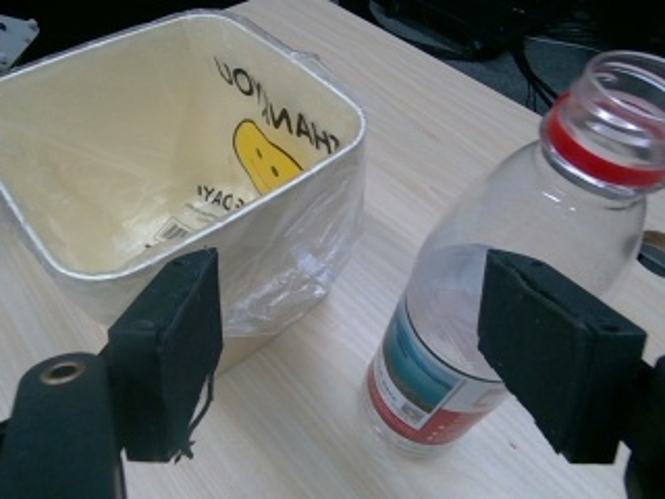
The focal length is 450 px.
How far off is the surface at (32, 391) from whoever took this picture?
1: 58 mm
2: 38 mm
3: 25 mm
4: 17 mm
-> 1
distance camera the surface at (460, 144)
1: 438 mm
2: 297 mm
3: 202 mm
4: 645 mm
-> 1
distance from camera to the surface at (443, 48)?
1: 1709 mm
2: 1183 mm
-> 1
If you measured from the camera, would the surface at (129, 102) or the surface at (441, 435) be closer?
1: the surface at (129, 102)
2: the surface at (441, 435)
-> 2
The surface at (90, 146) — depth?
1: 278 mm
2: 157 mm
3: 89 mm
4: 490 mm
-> 1
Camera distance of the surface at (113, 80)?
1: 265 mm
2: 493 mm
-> 1
